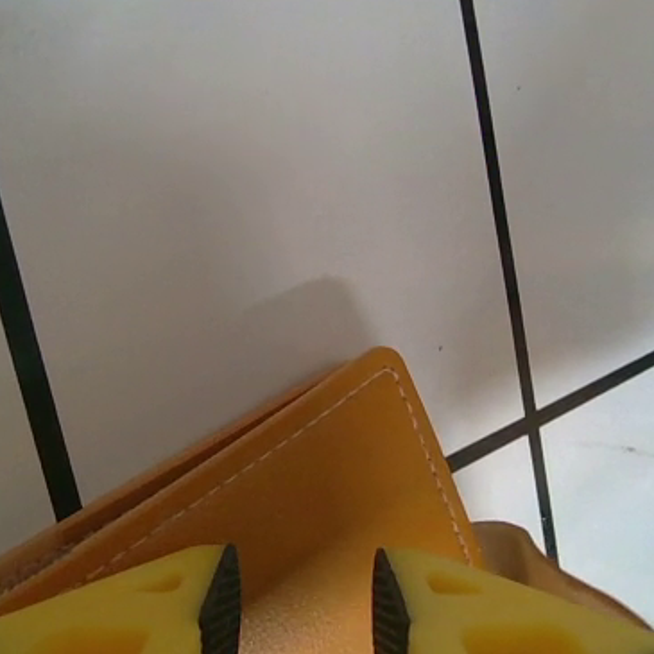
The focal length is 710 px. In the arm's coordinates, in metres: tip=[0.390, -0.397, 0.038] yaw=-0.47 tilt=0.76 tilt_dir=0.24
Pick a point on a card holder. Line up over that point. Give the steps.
Card holder: pixel (328, 461)
Going straight down, the gripper lands at: (262, 557)
Offset right in the picture ≈ 0.012 m
Offset up in the picture ≈ 0.013 m
Picture right, in the arm's axes = (cos(yaw), sin(yaw)) = (cos(-0.47), sin(-0.47)) = (0.892, -0.453)
Picture up, in the arm's axes = (-sin(yaw), cos(yaw)) = (0.453, 0.892)
Move = offset right · picture right + offset up · picture up = 0.012 · (0.892, -0.453) + 0.013 · (0.453, 0.892) = (0.017, 0.006) m
Target = tip + move = (0.390, -0.397) + (0.017, 0.006) = (0.407, -0.391) m
Length of the move = √(0.017² + 0.006²) = 0.018 m
Lined up already (within 0.02 m)? 0.018 < 0.02, so yes
